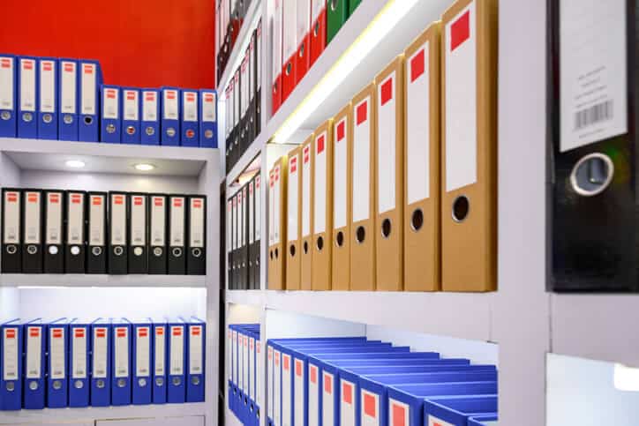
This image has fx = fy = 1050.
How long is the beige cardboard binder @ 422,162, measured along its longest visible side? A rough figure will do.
That's around 0.3 meters.

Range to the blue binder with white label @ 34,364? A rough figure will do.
I'd estimate 3.4 meters.

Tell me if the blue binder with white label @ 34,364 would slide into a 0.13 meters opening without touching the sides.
yes

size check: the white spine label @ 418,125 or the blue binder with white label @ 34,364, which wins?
The blue binder with white label is the larger one.

